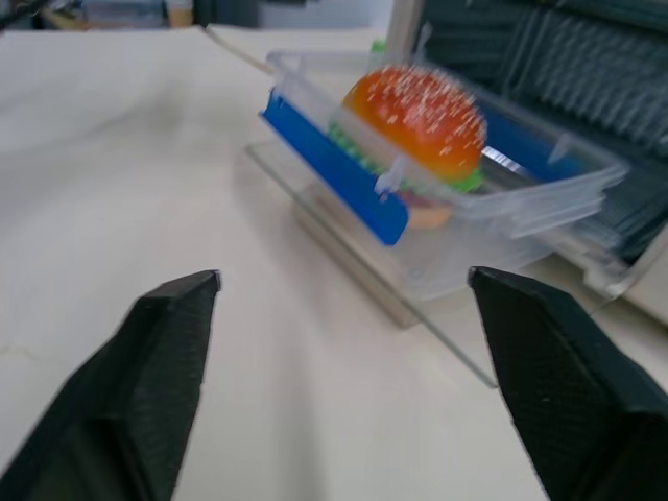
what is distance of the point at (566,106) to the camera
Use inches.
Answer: 16.6 inches
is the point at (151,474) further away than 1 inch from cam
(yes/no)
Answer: Yes
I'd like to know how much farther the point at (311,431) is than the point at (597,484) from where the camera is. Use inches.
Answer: 4.7 inches
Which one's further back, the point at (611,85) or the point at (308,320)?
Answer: The point at (611,85)
